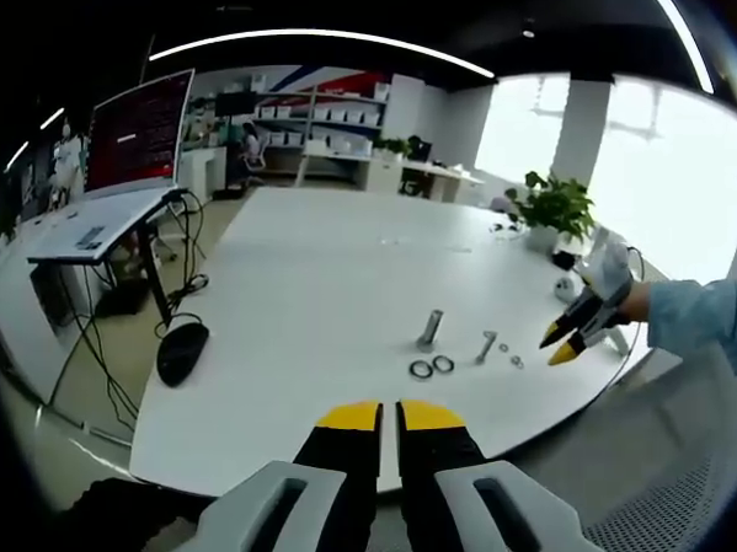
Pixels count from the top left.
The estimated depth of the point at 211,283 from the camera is 45 centimeters.
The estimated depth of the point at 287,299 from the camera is 44 centimeters.
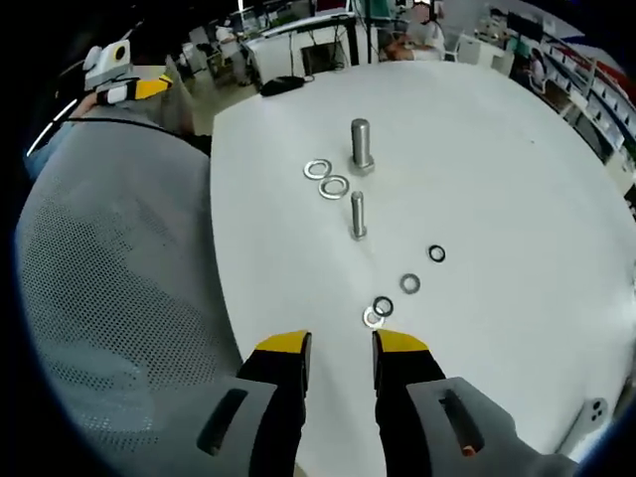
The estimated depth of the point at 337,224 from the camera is 22 centimeters.
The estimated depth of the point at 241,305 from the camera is 19 centimeters.
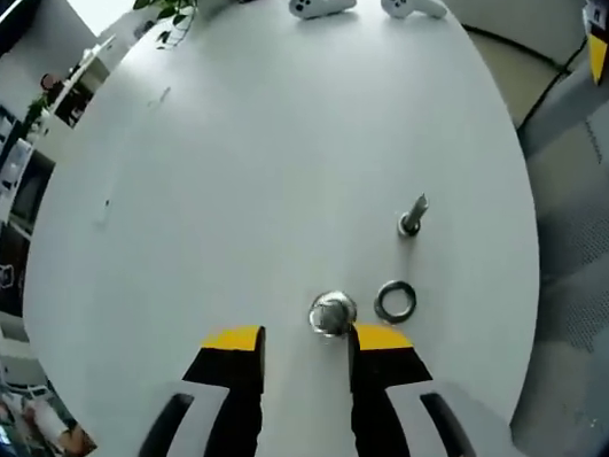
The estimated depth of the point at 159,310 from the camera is 23 centimeters.
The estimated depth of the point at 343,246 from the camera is 21 centimeters.
